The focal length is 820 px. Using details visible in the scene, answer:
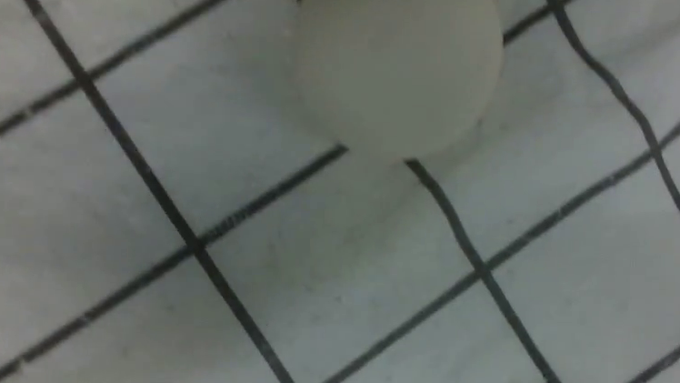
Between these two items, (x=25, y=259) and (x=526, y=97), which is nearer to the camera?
(x=25, y=259)

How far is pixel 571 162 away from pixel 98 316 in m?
0.106

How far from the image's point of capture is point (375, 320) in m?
0.170

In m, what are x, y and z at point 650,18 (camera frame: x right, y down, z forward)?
(0.071, -0.039, 0.190)

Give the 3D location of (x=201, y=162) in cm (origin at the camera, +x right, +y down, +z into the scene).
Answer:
(-2.8, -0.6, 16.9)

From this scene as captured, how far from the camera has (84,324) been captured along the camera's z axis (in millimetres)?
161

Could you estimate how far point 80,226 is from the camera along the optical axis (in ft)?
0.535

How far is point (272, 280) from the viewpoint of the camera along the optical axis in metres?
0.168

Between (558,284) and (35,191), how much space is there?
4.37 inches

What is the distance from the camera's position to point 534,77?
183 mm

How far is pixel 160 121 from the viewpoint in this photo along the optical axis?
0.169 meters

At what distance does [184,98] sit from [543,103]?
0.078 m

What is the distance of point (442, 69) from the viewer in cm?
15.2

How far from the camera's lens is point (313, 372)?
0.547 ft

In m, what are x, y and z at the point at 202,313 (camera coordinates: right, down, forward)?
(-0.028, 0.025, 0.165)

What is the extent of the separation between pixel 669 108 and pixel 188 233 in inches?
4.37

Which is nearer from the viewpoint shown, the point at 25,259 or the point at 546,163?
the point at 25,259

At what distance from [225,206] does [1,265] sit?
4.5 cm

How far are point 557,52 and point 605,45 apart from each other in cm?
1.1

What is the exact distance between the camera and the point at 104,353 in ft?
0.527
